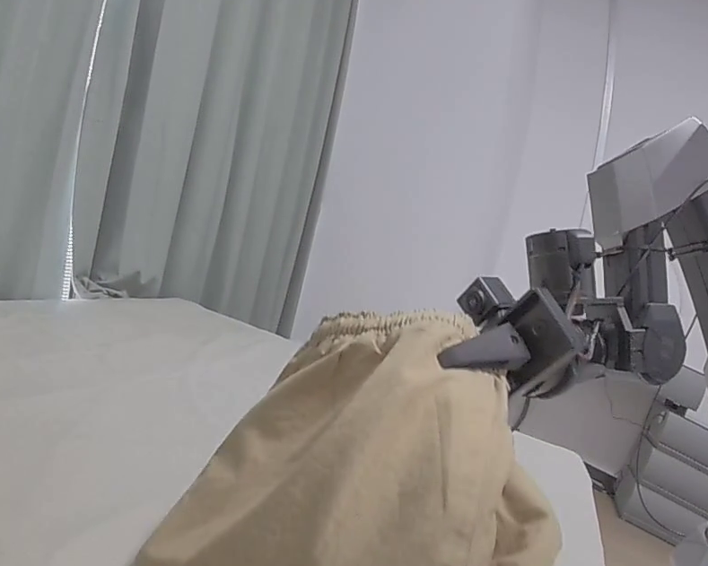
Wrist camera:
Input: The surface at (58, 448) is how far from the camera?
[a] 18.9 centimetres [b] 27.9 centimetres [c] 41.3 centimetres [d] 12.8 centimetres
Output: c
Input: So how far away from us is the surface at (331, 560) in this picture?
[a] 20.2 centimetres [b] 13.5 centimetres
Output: a
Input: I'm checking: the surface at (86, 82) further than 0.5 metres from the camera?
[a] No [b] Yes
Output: b
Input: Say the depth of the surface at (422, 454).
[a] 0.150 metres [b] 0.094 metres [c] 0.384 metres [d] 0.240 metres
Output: d
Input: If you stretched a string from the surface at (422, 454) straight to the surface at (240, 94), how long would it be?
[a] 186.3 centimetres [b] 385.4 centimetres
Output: a
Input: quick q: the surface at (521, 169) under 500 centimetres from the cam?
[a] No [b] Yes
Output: b
